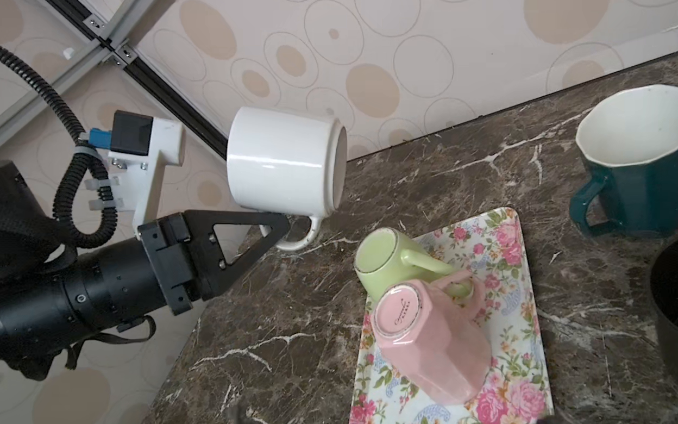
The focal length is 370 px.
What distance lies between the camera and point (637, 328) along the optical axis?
0.875 feet

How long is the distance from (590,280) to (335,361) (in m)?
0.32

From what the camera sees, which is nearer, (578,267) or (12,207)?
(12,207)

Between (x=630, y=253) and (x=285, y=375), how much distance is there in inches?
17.67

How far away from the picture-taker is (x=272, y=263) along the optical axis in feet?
2.43

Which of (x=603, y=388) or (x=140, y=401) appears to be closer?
(x=603, y=388)

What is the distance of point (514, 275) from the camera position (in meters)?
0.37

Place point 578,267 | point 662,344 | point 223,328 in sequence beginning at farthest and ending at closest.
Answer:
point 223,328 > point 578,267 > point 662,344

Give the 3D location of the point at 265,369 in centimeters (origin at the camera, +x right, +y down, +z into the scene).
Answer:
(-10.5, 22.1, 56.3)

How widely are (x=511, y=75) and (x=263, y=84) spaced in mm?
477

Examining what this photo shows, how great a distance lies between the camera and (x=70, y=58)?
0.78 meters

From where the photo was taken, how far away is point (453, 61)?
0.58m

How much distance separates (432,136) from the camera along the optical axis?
641mm

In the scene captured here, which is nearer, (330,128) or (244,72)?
(330,128)

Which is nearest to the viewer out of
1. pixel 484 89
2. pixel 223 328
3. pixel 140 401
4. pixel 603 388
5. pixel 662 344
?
pixel 662 344

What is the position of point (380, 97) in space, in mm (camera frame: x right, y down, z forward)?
(83, -198, 687)

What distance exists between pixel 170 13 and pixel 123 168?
544mm

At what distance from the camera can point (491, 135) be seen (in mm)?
538

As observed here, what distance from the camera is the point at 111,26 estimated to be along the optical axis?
2.556ft

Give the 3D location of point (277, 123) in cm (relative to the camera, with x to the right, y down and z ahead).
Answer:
(-4.5, -6.4, 30.1)

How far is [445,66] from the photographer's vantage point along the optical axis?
1.935 feet

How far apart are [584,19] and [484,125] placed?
0.598ft

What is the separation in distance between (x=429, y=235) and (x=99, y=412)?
0.68m
